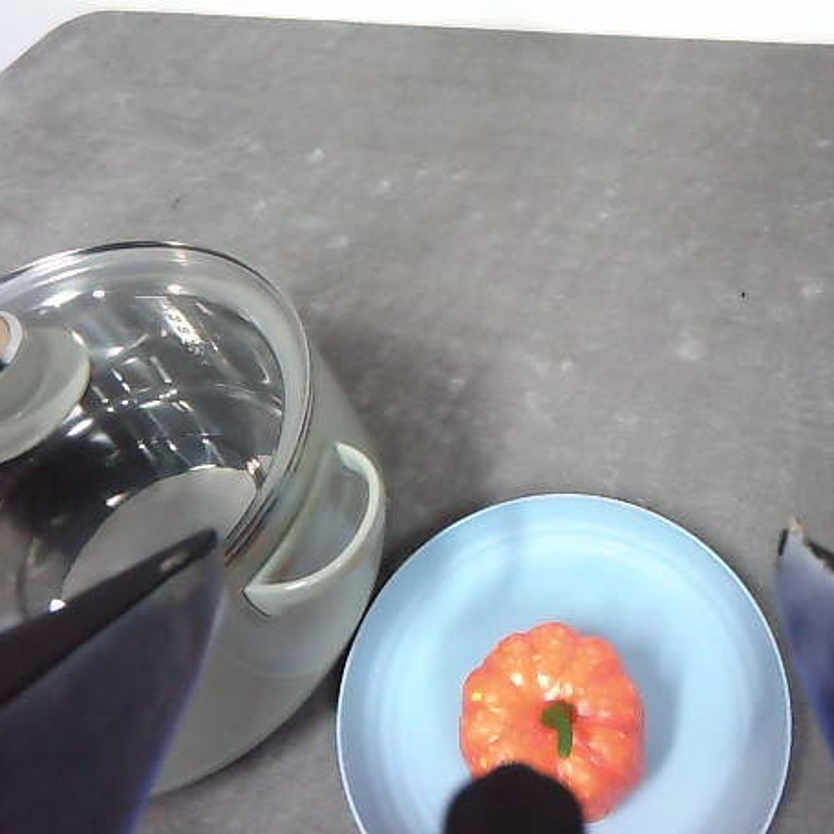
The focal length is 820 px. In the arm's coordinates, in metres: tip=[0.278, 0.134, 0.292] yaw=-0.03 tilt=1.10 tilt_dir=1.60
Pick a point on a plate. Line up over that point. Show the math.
Plate: at (452, 597)
Where the gripper would land: below the image
Error right in the image ≈ -0.054 m
Error up in the image ≈ 0.132 m
Image right, in the arm's axes = (cos(yaw), sin(yaw)) = (cos(-0.03), sin(-0.03)) = (1.000, -0.030)
Image up, in the arm's axes = (-sin(yaw), cos(yaw)) = (0.030, 1.000)
Move = error right × image right + error up × image up = -0.054 × (1.000, -0.030) + 0.132 × (0.030, 1.000) = (-0.050, 0.134) m
New position = tip + move = (0.278, 0.134) + (-0.050, 0.134) = (0.228, 0.268) m
Distance to move = √((-0.050)² + 0.134²) = 0.143 m
Lined up already (within 0.02 m)? 0.143 ≥ 0.02, so no
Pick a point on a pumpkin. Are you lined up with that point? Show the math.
Pumpkin: at (551, 714)
Where the gripper would land: below the image
Error right in the image ≈ -0.004 m
Error up in the image ≈ 0.054 m
Image right, in the arm's axes = (cos(yaw), sin(yaw)) = (cos(-0.03), sin(-0.03)) = (1.000, -0.030)
Image up, in the arm's axes = (-sin(yaw), cos(yaw)) = (0.030, 1.000)
Move = error right × image right + error up × image up = -0.004 × (1.000, -0.030) + 0.054 × (0.030, 1.000) = (-0.002, 0.054) m
New position = tip + move = (0.278, 0.134) + (-0.002, 0.054) = (0.276, 0.188) m
Distance to move = √((-0.002)² + 0.054²) = 0.054 m
Lined up (within 0.02 m)? 0.054 ≥ 0.02, so no
